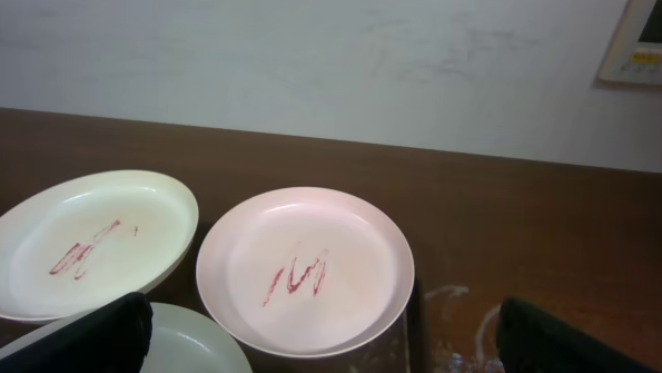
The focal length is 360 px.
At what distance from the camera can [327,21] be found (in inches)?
21.39

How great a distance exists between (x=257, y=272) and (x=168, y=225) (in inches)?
4.42

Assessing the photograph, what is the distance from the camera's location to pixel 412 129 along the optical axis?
2.022 feet

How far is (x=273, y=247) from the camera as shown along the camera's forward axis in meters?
0.347

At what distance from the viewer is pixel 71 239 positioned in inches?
13.36

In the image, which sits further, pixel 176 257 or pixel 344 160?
pixel 344 160

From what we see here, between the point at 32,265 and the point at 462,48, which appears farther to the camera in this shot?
the point at 462,48

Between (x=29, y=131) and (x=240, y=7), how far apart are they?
0.405 meters

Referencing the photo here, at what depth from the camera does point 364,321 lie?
29.2 cm

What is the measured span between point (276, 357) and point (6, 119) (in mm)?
680

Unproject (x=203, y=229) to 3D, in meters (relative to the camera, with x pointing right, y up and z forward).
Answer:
(-0.139, -0.047, 0.390)

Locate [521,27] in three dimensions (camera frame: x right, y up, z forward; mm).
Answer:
(278, 233, 526)

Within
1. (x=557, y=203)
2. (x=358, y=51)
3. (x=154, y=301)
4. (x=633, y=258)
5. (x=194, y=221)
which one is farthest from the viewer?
(x=358, y=51)

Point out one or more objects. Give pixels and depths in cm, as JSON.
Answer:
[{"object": "green plate", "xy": [196, 353], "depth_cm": 26.1}, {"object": "wall panel", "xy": [648, 31], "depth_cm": 50.9}]

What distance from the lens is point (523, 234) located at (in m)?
0.430

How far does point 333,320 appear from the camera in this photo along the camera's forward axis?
29.1cm

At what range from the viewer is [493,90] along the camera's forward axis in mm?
574

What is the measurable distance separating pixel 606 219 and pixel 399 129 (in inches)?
12.32
